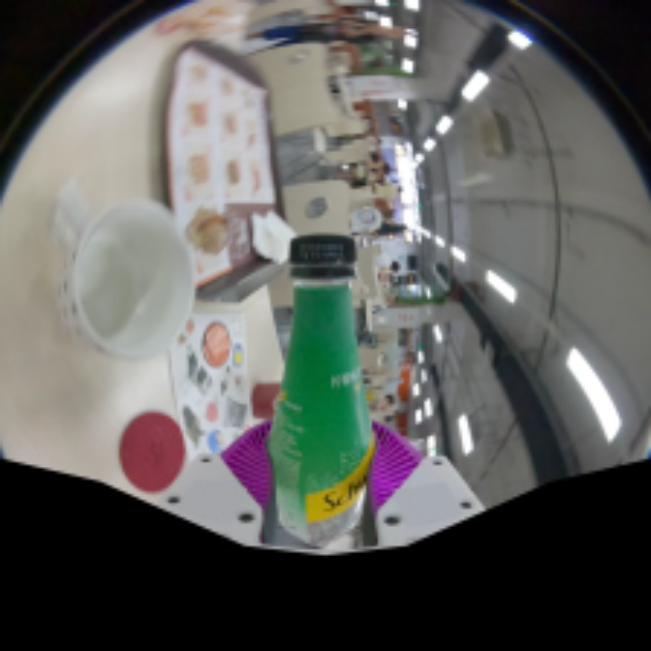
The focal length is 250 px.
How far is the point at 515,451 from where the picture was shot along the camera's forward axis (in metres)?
3.186

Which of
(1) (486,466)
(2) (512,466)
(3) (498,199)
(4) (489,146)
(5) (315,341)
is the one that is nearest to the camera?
(5) (315,341)

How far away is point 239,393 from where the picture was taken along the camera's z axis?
0.338 meters

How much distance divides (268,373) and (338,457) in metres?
0.360

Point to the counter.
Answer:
[88,393]

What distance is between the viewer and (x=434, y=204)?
6.949m

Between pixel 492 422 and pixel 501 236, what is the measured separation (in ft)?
12.935

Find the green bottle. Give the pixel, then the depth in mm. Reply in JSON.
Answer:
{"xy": [329, 373], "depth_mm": 88}

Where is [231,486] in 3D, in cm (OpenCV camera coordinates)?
(-3.3, 5.6, 6.9)

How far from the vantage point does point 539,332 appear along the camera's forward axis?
3.062 m

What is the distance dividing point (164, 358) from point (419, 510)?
241 mm

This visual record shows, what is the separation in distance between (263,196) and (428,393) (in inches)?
343.06

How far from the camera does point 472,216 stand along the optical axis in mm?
5111

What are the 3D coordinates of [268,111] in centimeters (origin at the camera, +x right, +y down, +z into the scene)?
(-11.7, -42.4, 35.9)

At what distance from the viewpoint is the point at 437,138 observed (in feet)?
17.900

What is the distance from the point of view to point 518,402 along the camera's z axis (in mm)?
2837

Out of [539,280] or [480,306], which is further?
[480,306]

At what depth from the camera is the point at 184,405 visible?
0.752 ft

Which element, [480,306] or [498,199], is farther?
[480,306]
